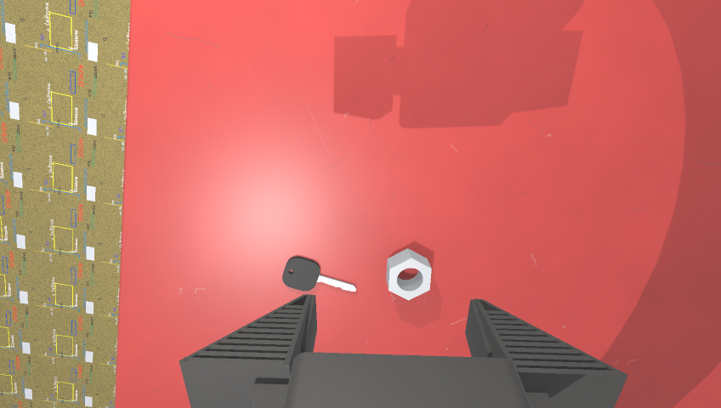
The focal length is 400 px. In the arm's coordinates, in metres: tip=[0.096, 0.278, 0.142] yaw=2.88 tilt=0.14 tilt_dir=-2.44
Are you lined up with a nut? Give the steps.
Nut: at (411, 284)
Where the gripper would land: (367, 196)
Error right in the picture ≈ 0.036 m
Error up in the picture ≈ -0.071 m
Picture right, in the arm's axes = (cos(yaw), sin(yaw)) = (cos(2.88), sin(2.88)) = (-0.966, 0.259)
Picture up, in the arm's axes = (-sin(yaw), cos(yaw)) = (-0.259, -0.966)
Move = error right × picture right + error up × picture up = 0.036 × (-0.966, 0.259) + (-0.071) × (-0.259, -0.966) = (-0.016, 0.078) m
Target = tip + move = (0.096, 0.278) + (-0.016, 0.078) = (0.080, 0.356) m
Distance to move = √((-0.016)² + 0.078²) = 0.080 m
Lined up (within 0.02 m)? 0.080 ≥ 0.02, so no
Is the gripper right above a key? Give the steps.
Key: at (309, 275)
Where the gripper would land: (367, 196)
Error right in the picture ≈ -0.045 m
Error up in the picture ≈ -0.065 m
Picture right, in the arm's axes = (cos(yaw), sin(yaw)) = (cos(2.88), sin(2.88)) = (-0.966, 0.259)
Picture up, in the arm's axes = (-sin(yaw), cos(yaw)) = (-0.259, -0.966)
Move = error right × picture right + error up × picture up = -0.045 × (-0.966, 0.259) + (-0.065) × (-0.259, -0.966) = (0.060, 0.051) m
Target = tip + move = (0.096, 0.278) + (0.060, 0.051) = (0.156, 0.329) m
Distance to move = √(0.060² + 0.051²) = 0.079 m
Lined up (within 0.02 m)? 0.079 ≥ 0.02, so no
